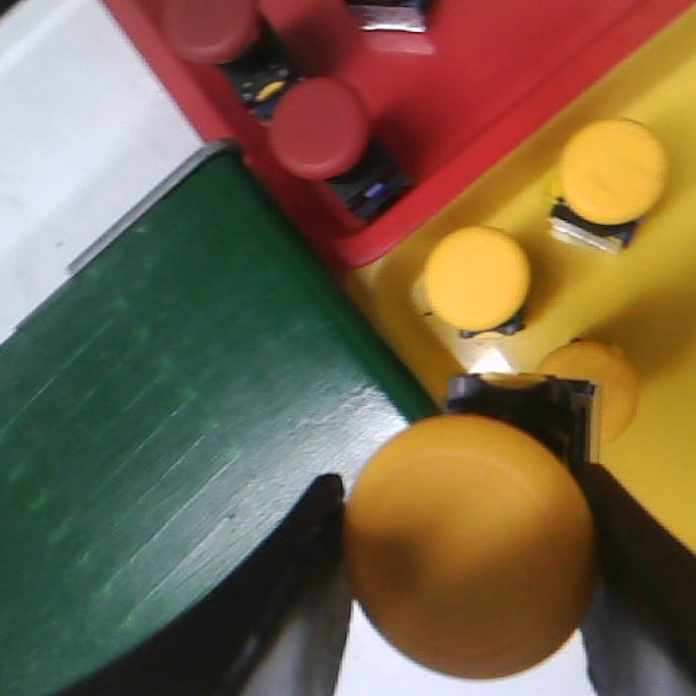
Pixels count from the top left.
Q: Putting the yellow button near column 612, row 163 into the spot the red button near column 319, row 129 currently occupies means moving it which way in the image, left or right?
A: left
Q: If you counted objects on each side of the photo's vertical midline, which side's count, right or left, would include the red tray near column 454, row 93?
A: right
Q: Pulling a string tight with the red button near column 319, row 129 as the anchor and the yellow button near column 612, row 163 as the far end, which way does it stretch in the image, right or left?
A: right
